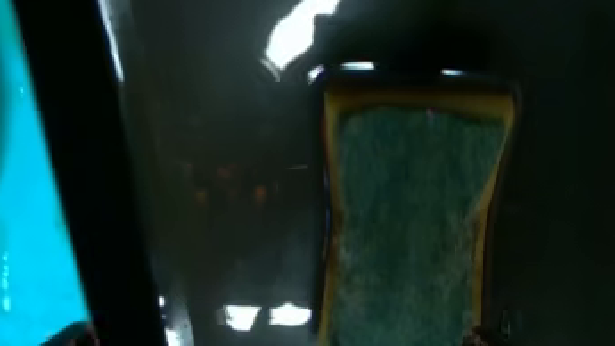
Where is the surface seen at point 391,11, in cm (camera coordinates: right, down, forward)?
(2.6, -5.0, 17.8)

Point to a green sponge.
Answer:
[410, 245]

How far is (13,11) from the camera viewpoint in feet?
0.519

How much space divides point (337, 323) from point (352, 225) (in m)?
0.036

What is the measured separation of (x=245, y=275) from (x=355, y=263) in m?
0.054

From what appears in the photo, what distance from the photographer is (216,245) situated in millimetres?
217

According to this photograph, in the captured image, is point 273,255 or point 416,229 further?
point 273,255

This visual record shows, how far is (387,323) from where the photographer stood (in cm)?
18.7

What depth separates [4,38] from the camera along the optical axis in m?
0.201

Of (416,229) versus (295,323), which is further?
(295,323)

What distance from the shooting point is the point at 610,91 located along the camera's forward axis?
0.178 metres

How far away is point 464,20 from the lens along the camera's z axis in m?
0.176

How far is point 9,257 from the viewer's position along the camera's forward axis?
0.237 meters

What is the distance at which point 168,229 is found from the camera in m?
0.217

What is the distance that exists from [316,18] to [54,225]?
5.25 inches

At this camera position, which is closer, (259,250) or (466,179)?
(466,179)

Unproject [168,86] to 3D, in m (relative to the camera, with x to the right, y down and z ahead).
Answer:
(-0.048, -0.030, 0.197)

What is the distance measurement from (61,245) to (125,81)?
0.256 feet
